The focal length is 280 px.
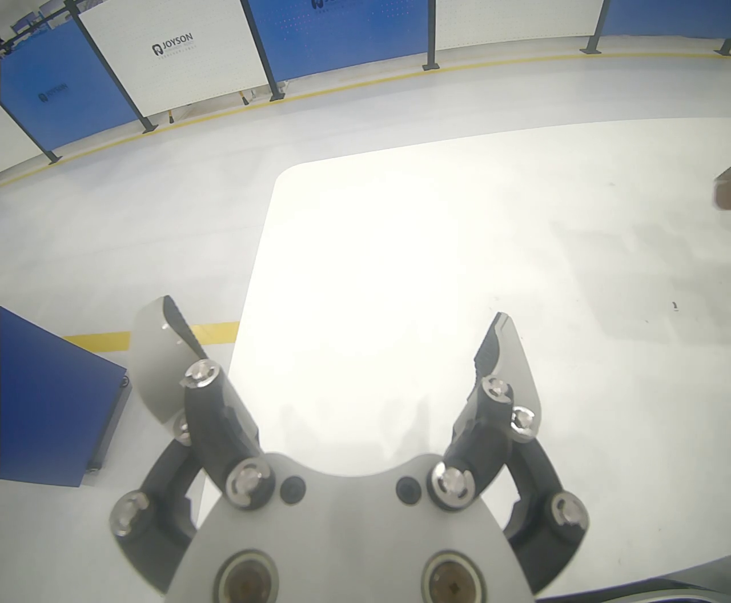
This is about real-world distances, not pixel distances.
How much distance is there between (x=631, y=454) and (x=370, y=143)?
2.034 meters

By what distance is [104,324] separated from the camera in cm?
133.5

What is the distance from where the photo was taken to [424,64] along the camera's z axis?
7.758 ft

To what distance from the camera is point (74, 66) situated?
2236 mm

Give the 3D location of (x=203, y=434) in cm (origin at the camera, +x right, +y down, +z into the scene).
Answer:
(-4.1, 3.6, 7.1)

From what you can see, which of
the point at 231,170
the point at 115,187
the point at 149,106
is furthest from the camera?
the point at 149,106

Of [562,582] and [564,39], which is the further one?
[564,39]

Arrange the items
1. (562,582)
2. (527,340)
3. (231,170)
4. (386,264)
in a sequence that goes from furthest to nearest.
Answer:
(231,170) → (386,264) → (527,340) → (562,582)

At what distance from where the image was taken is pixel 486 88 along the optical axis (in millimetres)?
2004

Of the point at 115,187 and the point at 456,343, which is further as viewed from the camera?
the point at 115,187

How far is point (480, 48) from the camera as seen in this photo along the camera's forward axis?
7.443ft

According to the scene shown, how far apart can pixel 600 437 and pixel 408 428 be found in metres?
0.159

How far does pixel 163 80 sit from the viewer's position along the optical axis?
242.4 centimetres

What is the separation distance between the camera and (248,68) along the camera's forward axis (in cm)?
236.0

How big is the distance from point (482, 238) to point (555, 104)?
2207 millimetres

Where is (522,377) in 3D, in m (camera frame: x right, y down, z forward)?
(0.057, 0.026, 0.091)

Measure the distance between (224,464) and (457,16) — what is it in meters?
3.159

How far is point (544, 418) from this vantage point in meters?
0.229

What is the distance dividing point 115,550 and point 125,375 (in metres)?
0.623

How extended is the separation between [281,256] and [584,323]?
0.373 metres

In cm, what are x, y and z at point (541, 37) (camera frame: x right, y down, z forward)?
(158.4, -224.2, 210.3)

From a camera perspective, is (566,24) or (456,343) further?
(566,24)

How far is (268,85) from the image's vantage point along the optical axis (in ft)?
8.284
